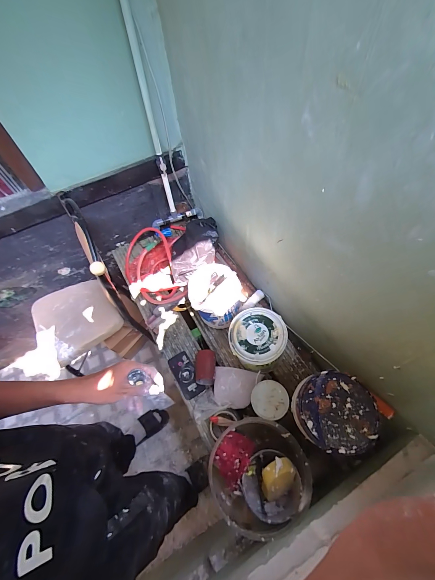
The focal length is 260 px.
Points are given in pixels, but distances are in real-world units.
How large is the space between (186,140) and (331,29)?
740 millimetres

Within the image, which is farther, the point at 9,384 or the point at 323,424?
the point at 323,424

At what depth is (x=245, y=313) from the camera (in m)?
0.853

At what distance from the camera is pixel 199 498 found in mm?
1231

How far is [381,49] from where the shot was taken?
299 mm

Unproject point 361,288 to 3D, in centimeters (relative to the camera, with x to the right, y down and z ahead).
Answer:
(30.9, -0.4, 55.3)

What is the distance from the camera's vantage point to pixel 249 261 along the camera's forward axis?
41.19 inches

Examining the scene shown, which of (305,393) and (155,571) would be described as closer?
(305,393)

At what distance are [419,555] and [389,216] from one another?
0.422 meters

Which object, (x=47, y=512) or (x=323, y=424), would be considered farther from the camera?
(x=323, y=424)

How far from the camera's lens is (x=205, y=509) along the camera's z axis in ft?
3.965

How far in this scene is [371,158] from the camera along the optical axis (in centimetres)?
38.8

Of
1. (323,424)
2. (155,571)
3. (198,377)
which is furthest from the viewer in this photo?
(155,571)

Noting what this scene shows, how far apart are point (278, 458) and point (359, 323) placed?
389mm

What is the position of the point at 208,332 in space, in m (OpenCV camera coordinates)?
(-0.038, 0.172, 1.056)

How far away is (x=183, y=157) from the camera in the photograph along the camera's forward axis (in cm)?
108.6

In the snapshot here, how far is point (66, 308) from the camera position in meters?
1.173

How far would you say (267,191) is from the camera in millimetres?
739

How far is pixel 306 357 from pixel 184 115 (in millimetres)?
1007

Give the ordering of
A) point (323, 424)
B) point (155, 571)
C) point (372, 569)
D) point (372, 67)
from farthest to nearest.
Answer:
point (155, 571) → point (323, 424) → point (372, 67) → point (372, 569)

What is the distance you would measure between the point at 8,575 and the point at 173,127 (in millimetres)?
1183

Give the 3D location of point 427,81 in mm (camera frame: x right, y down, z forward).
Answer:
(229, -228, 282)

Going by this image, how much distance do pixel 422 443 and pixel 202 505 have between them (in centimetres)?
106.7
